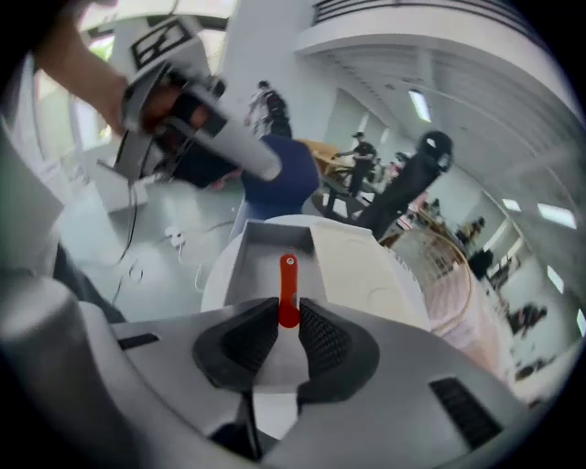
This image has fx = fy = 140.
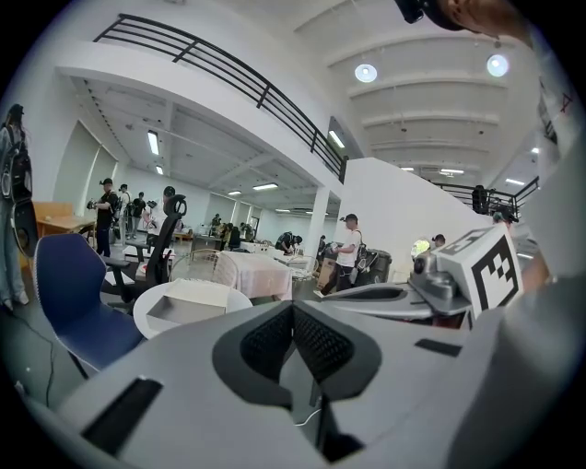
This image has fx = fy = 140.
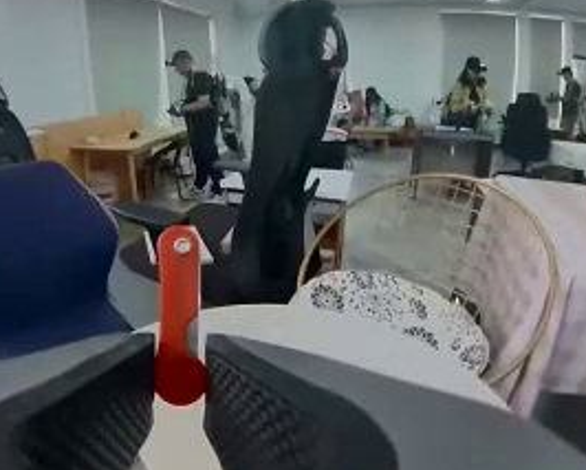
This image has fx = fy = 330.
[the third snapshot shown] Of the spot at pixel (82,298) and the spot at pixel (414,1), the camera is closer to the spot at pixel (82,298).
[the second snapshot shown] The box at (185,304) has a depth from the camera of 0.392 m.
